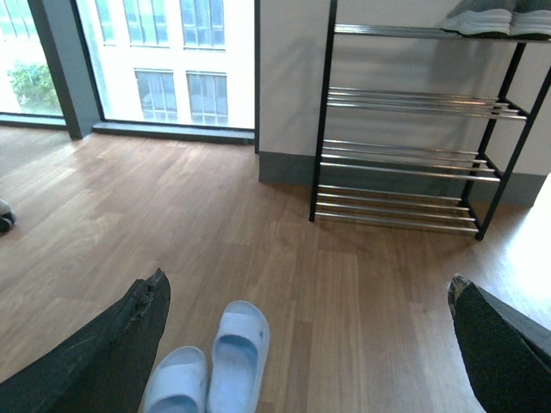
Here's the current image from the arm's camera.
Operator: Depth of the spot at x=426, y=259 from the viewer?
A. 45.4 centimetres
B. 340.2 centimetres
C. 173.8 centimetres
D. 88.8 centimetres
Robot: D
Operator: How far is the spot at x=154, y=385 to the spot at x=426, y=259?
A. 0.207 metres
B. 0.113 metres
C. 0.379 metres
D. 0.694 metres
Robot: D
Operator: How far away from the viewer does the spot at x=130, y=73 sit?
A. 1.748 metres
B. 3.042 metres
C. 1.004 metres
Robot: A
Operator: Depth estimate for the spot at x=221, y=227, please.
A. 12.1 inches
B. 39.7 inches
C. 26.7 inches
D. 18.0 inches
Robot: B
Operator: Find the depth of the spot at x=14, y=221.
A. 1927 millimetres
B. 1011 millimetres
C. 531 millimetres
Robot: B
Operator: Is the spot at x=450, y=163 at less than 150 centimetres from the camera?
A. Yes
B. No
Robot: A
